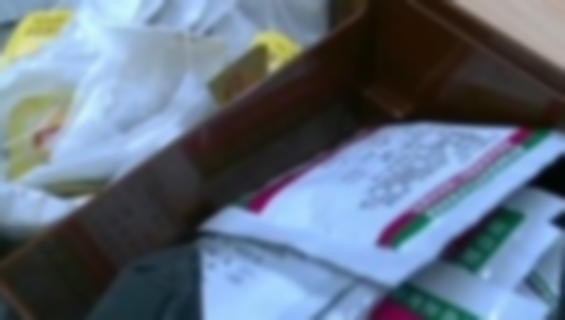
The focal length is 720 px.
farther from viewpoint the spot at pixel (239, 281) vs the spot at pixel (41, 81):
The spot at pixel (41, 81).
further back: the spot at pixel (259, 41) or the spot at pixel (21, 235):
The spot at pixel (259, 41).
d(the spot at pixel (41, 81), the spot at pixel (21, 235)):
4.2 cm.
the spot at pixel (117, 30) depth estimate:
19.8 cm.
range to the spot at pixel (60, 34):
20.0 cm.
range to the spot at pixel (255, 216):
18.7 cm.
